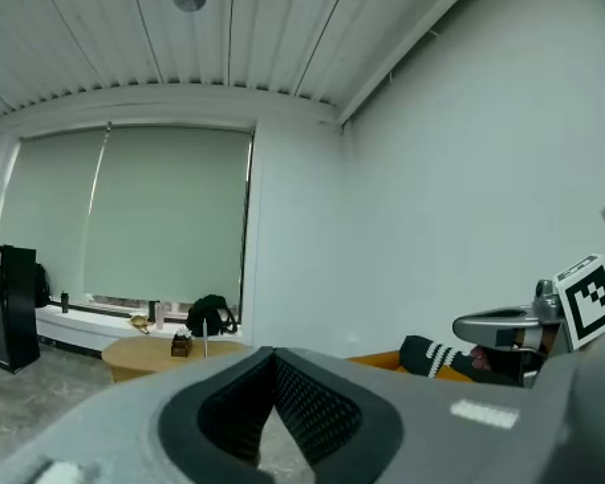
the point at [203, 118]–the point at [427, 139] distance (cm): 210
the point at [254, 198]–the point at [372, 97] distance (cm): 162
the point at [264, 215]–the point at [215, 300] distance (cm): 91
closer to viewer the point at [427, 139] vs the point at [264, 215]: point at [427, 139]
the point at [215, 300] depth (cm): 165
the point at [254, 198] observed depth (cm): 180
